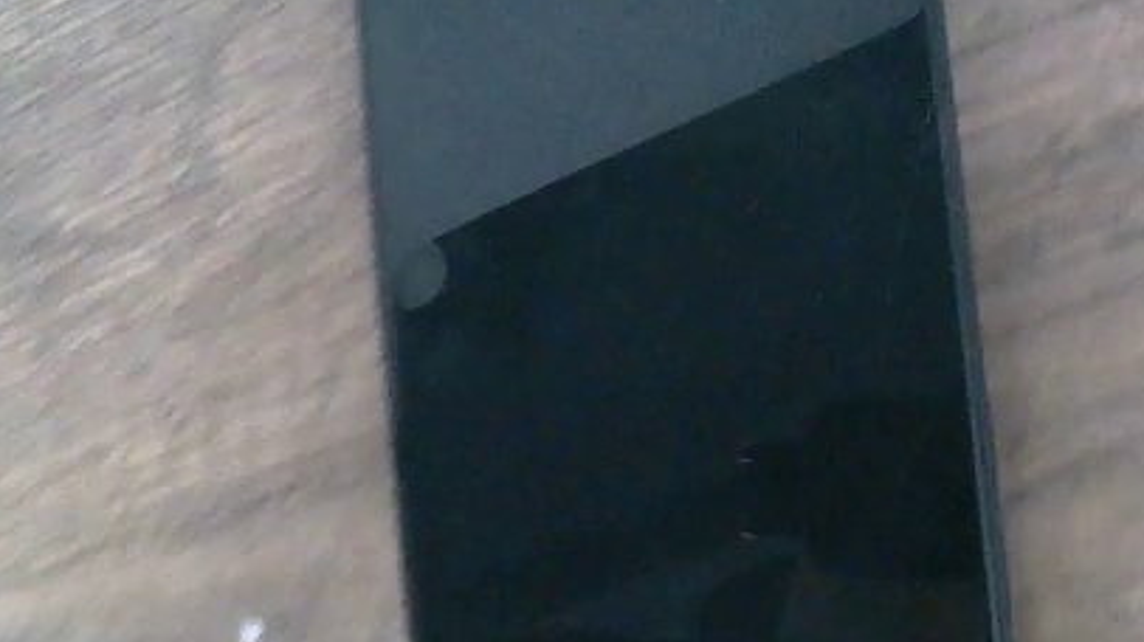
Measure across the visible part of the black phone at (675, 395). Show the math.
True size ≈ 7.1 cm
Endpoints: (392, 421), (981, 368)
Apparent size = √((981 - 392)² + (421 - 368)²) = 591 px
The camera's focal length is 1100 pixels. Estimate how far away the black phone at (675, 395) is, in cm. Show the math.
Distance from the camera = focal length · true size / apparent size = 1100 · 7.1 / 591 = 13.2 cm
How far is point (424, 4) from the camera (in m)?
0.14
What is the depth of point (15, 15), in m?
0.16
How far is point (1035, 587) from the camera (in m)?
0.13
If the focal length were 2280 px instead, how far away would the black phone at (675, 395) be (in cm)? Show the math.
Distance from the camera = focal length · true size / apparent size = 2280 · 7.1 / 591 = 27.4 cm
